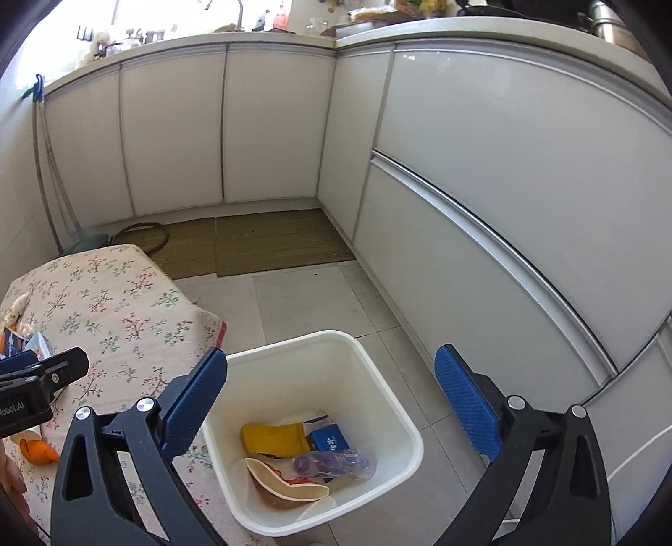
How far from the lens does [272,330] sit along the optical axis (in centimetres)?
65.6

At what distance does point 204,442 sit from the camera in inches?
8.35

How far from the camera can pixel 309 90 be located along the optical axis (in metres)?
0.775

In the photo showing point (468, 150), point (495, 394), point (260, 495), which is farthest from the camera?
point (468, 150)

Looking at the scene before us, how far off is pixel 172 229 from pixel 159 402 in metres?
1.075

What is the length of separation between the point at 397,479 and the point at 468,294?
0.335 m

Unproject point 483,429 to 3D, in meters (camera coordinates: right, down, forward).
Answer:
(0.049, 0.048, 0.061)

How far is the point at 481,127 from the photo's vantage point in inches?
12.64

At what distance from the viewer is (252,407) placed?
380 mm

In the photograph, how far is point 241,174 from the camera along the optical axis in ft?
3.011

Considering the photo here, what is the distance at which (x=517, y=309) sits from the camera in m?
0.323

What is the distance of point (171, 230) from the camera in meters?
0.920

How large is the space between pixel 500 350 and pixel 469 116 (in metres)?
0.407

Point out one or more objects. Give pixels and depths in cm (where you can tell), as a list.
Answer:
- yellow packet (273, 439): 41.9 cm
- orange peel (38, 450)
- brown mat (269, 242): 94.6 cm
- clear plastic bottle (336, 462)
- bin (315, 385): 40.5 cm
- blue box (330, 439): 42.3 cm

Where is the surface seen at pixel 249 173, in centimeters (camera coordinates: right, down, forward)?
(-32.0, -41.1, 92.9)

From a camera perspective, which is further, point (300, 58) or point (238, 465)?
point (300, 58)

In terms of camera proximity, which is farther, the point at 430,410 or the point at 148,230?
the point at 148,230

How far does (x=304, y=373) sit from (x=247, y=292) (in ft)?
1.440
